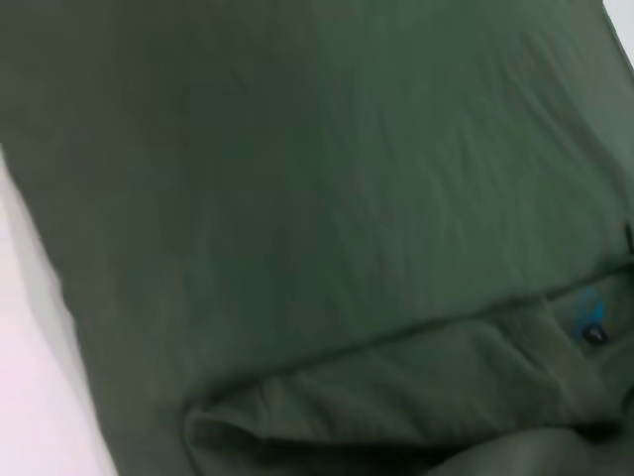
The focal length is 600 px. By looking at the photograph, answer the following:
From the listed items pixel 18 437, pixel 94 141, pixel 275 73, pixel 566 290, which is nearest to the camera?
pixel 18 437

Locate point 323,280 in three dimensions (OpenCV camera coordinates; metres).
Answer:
(0.006, 0.018, 0.285)

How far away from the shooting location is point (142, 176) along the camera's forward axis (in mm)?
252

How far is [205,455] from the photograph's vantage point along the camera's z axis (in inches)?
9.29

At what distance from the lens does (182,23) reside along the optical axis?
11.18 inches

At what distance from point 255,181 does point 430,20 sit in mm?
189

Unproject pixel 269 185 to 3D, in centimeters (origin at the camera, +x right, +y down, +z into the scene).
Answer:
(-1.9, -2.6, 28.2)

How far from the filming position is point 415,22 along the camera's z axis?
37.9cm

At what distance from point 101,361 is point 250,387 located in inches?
2.39

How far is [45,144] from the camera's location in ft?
0.775

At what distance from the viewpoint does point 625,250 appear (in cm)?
42.4

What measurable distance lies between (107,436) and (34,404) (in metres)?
0.028

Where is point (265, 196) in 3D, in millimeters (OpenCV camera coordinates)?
(-21, -21, 279)

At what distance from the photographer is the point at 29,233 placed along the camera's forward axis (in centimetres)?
22.6

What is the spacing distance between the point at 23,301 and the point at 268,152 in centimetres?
12.6

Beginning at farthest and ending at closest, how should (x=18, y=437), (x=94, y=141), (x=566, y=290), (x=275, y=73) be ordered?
(x=566, y=290), (x=275, y=73), (x=94, y=141), (x=18, y=437)

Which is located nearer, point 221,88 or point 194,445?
point 194,445

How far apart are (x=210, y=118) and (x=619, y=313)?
297mm

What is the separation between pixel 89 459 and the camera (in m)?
0.214

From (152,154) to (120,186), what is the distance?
2.1cm

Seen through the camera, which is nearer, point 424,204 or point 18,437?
point 18,437

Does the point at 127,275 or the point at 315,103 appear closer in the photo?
the point at 127,275

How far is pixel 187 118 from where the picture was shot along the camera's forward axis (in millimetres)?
270
